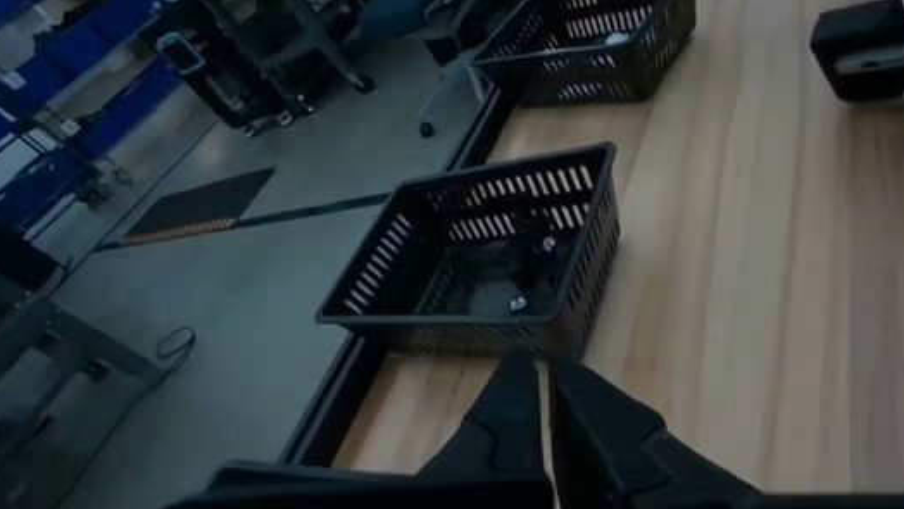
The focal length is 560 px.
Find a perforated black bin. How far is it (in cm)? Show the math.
Location: (433, 278)
Endpoints: (357, 249), (615, 249)
Apparent size = 615 - 357 = 258 px
Real size ≈ 15.2 cm
Depth = focal length · real size / apparent size = 560 · 15.2 / 258 = 33.0 cm
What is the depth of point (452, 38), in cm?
263.3
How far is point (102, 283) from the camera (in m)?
3.392
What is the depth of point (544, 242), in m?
0.322
